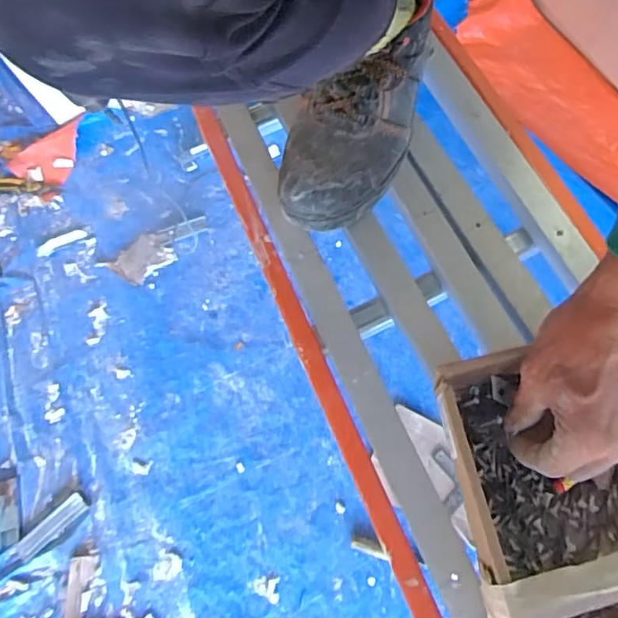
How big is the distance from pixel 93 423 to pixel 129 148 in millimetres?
875

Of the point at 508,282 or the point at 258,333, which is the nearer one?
the point at 508,282

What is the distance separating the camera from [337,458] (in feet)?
5.219

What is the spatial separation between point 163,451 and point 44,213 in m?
0.878

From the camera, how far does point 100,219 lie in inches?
73.00

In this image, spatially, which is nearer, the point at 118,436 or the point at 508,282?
the point at 508,282

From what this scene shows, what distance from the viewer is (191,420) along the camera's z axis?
1668mm

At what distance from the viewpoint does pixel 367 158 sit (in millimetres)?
514

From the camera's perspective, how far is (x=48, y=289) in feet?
6.018

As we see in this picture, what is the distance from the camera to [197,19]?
0.676 ft

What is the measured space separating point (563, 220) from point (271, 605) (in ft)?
4.225

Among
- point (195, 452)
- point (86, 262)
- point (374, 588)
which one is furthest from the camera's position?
point (86, 262)

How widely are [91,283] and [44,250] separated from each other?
203mm

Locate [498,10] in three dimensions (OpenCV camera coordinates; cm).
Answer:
(69.7, -109.8, 188.1)

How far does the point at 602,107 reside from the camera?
1.830 metres

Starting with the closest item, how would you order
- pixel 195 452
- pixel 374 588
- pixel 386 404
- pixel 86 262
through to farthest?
pixel 386 404 < pixel 374 588 < pixel 195 452 < pixel 86 262

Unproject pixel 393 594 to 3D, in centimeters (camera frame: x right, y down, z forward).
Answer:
(21.2, 65.5, 146.6)

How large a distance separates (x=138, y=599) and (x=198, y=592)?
140 millimetres

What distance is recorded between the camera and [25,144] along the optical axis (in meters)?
1.960

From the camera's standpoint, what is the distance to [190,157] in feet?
6.354

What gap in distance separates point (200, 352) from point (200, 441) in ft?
0.782

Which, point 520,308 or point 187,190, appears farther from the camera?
point 187,190

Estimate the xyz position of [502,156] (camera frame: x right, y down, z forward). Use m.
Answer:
(0.203, -0.159, 0.556)
